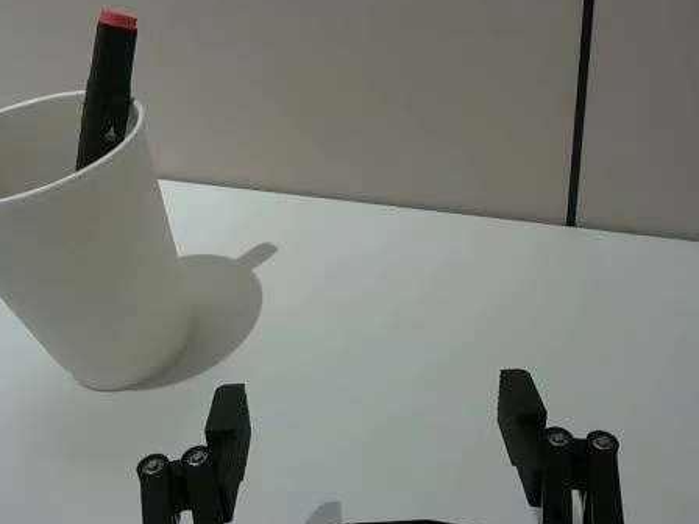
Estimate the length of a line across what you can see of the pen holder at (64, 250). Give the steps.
Actual span ≈ 8.2 cm
Edges: (1, 299), (151, 160)
Span in the image = √((151 − 1)² + (299 − 160)²) = 205 px
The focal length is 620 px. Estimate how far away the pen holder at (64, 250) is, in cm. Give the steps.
Depth = focal length × actual span / span in the image = 620 × 8.2 / 205 = 24.8 cm
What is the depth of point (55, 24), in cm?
40.4
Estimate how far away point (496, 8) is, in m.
0.285
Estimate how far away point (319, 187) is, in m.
0.396
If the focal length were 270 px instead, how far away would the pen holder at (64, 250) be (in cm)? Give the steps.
Depth = focal length × actual span / span in the image = 270 × 8.2 / 205 = 10.8 cm
